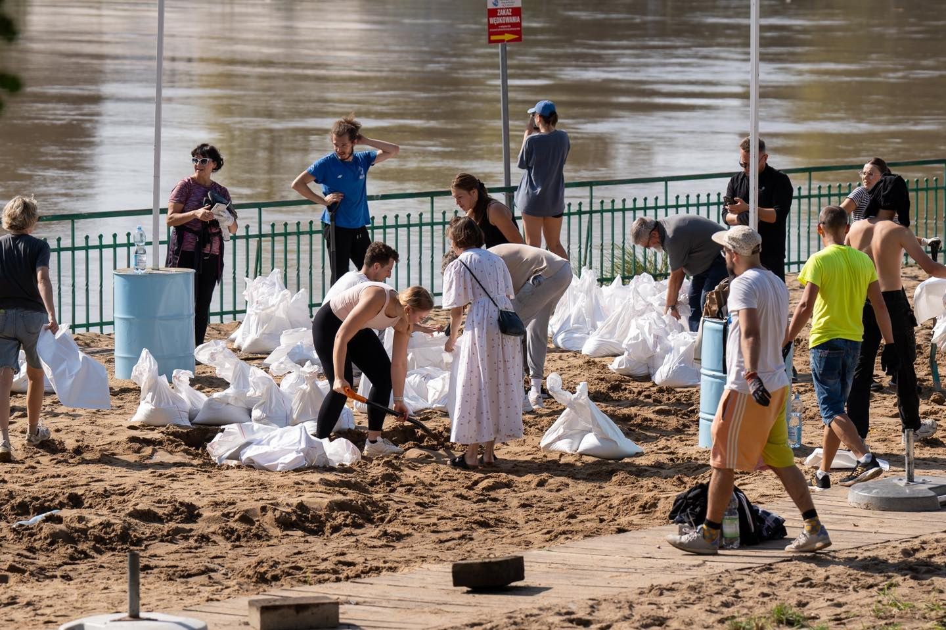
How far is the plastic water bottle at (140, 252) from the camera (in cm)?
2142.2
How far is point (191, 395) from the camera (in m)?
19.734
